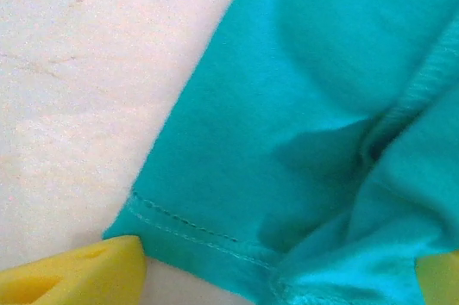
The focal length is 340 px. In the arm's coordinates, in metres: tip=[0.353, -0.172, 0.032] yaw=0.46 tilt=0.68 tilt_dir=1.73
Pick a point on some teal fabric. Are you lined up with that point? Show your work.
Teal fabric: pixel (355, 131)
Going straight down, the gripper lands at: (276, 249)
Error right in the picture ≈ 0.026 m
Error up in the picture ≈ 0.035 m
Picture right, in the arm's axes = (cos(yaw), sin(yaw)) = (cos(0.46), sin(0.46)) = (0.896, 0.444)
Picture up, in the arm's axes = (-sin(yaw), cos(yaw)) = (-0.444, 0.896)
Move = error right * picture right + error up * picture up = 0.026 * (0.896, 0.444) + 0.035 * (-0.444, 0.896) = (0.008, 0.043) m
Target = tip + move = (0.353, -0.172) + (0.008, 0.043) = (0.361, -0.129) m
Length of the move = sqrt(0.008^2 + 0.043^2) = 0.044 m
Lined up (within 0.02 m)? 0.044 >= 0.02, so no
